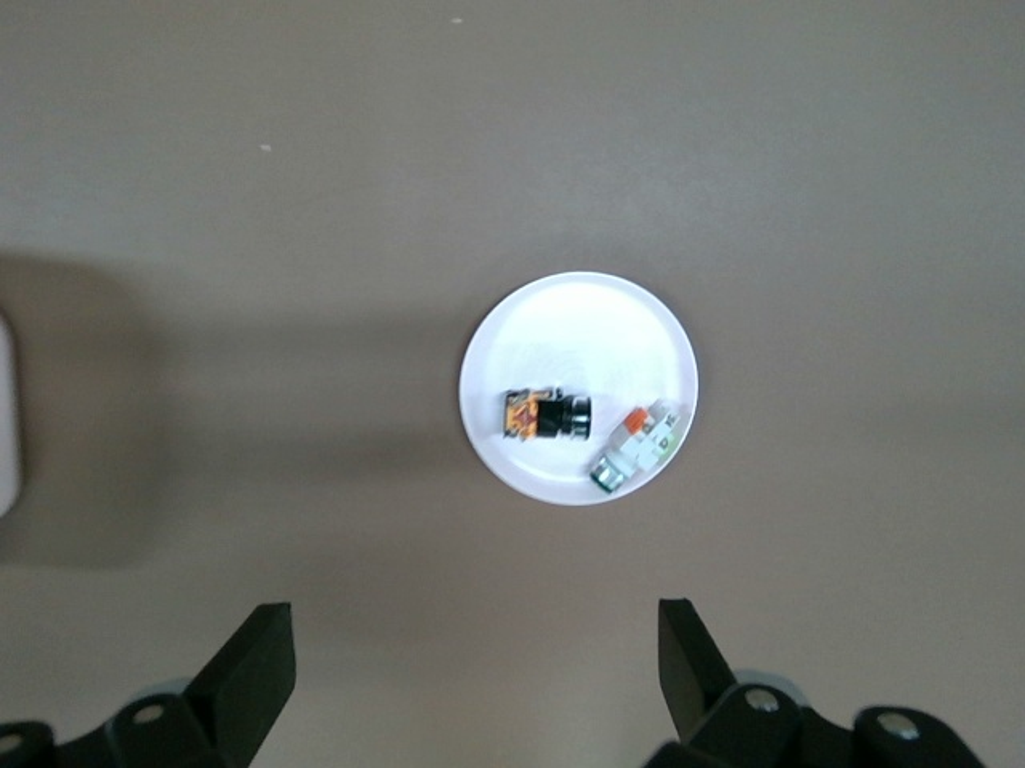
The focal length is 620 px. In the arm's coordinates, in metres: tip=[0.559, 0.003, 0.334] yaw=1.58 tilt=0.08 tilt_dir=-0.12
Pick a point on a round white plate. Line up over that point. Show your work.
Round white plate: pixel (588, 335)
Where the gripper would land: (502, 379)
Offset right in the image ≈ 0.068 m
Offset up in the image ≈ 0.034 m
Image right, in the arm's axes = (cos(yaw), sin(yaw)) = (cos(1.58), sin(1.58)) = (-0.009, 1.000)
Image up, in the arm's axes = (-sin(yaw), cos(yaw)) = (-1.000, -0.009)
Move = offset right * image right + offset up * image up = 0.068 * (-0.009, 1.000) + 0.034 * (-1.000, -0.009) = (-0.035, 0.068) m
Goal = tip + move = (0.559, 0.003) + (-0.035, 0.068) = (0.524, 0.071) m
Length of the move = sqrt((-0.035)^2 + 0.068^2) = 0.076 m
Lined up before the move (within 0.02 m)? 0.076 >= 0.02, so no
